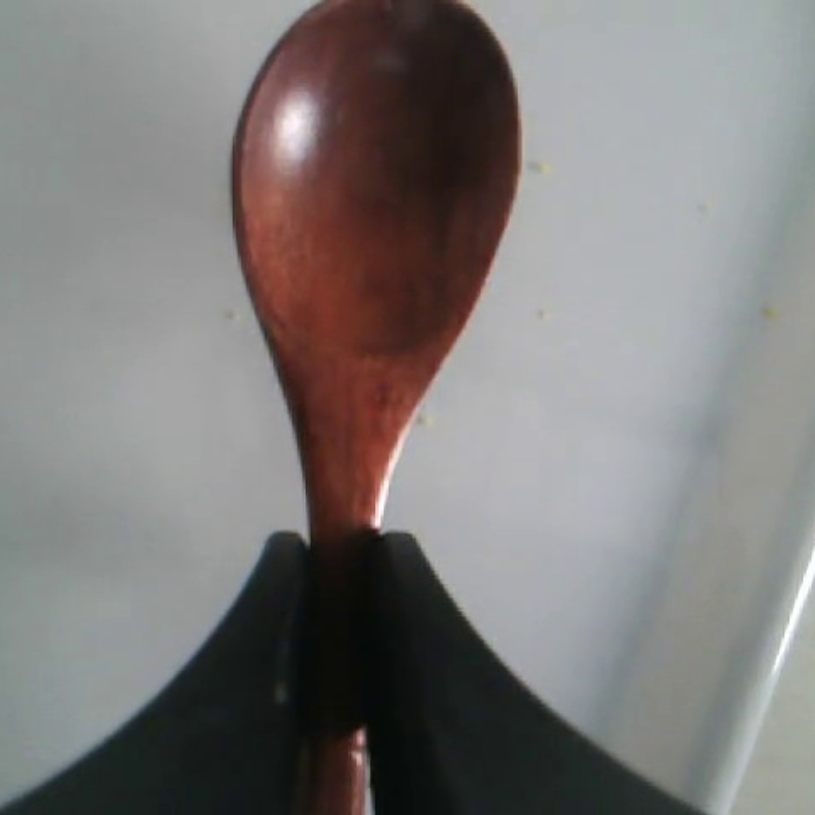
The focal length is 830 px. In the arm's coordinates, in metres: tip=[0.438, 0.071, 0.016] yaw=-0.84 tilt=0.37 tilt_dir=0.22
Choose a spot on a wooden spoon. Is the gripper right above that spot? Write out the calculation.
Wooden spoon: at (374, 291)
Going straight down, the gripper lands at: (340, 593)
Offset right in the image ≈ -0.001 m
Offset up in the image ≈ 0.042 m
Image right, in the arm's axes = (cos(yaw), sin(yaw)) = (cos(-0.84), sin(-0.84)) = (0.667, -0.745)
Image up, in the arm's axes = (-sin(yaw), cos(yaw)) = (0.745, 0.667)
Move = offset right · image right + offset up · image up = -0.001 · (0.667, -0.745) + 0.042 · (0.745, 0.667) = (0.031, 0.029) m
Goal = tip + move = (0.438, 0.071) + (0.031, 0.029) = (0.469, 0.100) m
Distance to move = √(0.031² + 0.029²) = 0.042 m
Lined up (within 0.02 m)? 0.042 ≥ 0.02, so no
